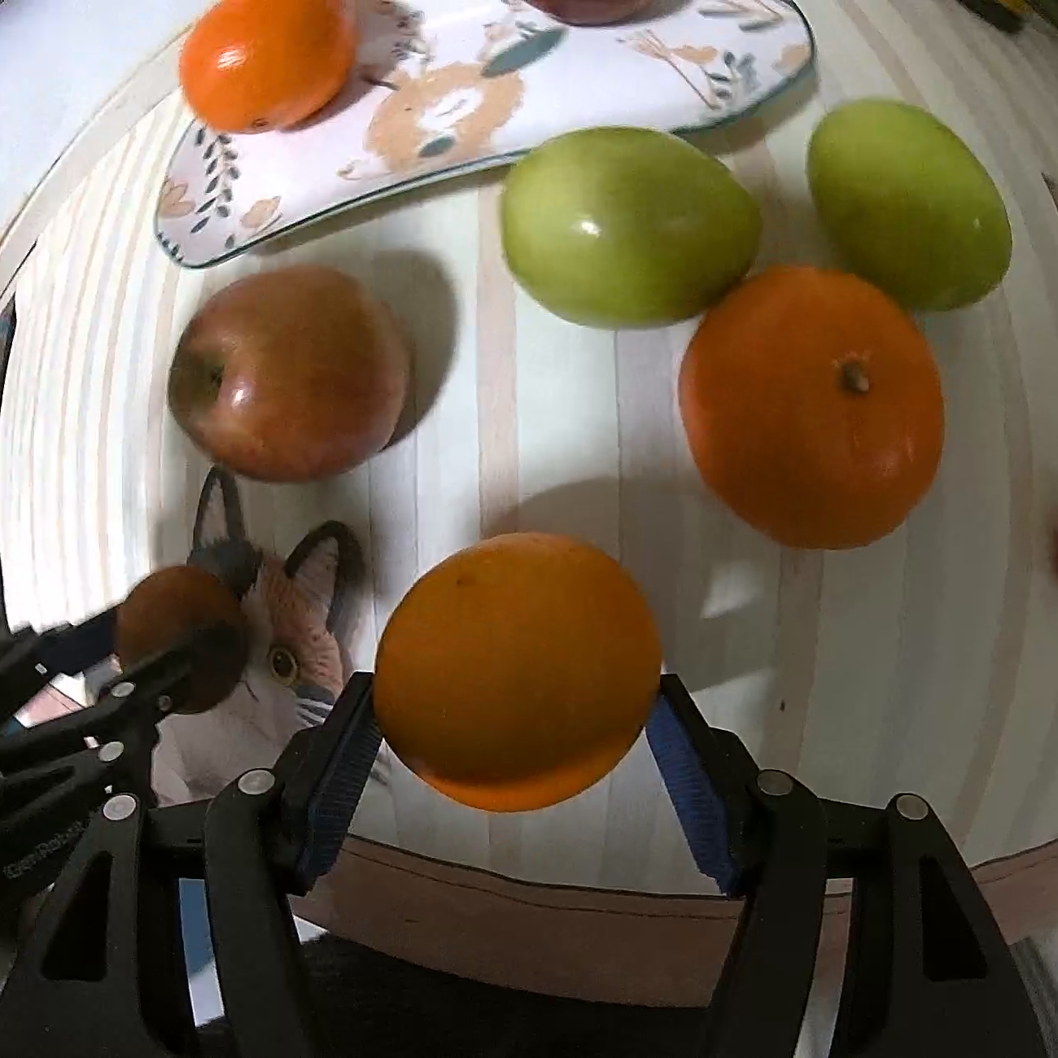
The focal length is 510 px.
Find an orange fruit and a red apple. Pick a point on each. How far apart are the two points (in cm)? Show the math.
Orange fruit: pixel (518, 662), depth: about 8.4 cm
Red apple: pixel (288, 376), depth: about 10.2 cm
Difference in the image plane: about 7.9 cm
Depth difference = 10.2 - 8.4 = 1.8 cm
Distance = sqrt(difference in the image plane^2 + depth difference^2) = sqrt(7.9^2 + 1.8^2) = 8.1 cm
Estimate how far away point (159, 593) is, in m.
0.138
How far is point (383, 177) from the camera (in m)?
0.132
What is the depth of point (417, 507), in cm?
15.1
